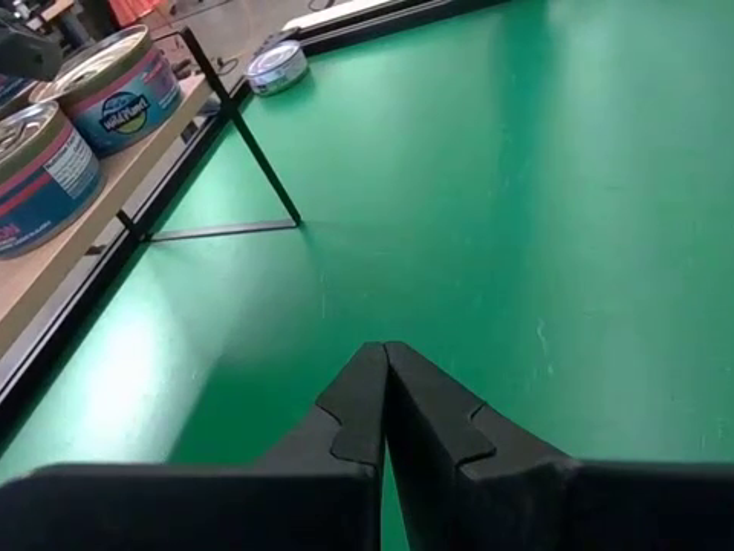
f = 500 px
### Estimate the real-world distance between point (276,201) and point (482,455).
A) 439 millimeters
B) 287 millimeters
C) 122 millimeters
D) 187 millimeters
A) 439 millimeters

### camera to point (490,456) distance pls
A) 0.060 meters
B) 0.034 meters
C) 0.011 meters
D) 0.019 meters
A) 0.060 meters

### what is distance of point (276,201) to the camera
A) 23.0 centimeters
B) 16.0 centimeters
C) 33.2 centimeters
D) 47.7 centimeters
D) 47.7 centimeters

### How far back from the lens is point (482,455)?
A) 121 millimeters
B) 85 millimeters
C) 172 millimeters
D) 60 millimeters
D) 60 millimeters

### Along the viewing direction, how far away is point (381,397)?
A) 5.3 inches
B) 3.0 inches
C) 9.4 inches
B) 3.0 inches

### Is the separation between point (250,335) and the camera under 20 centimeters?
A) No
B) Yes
A) No

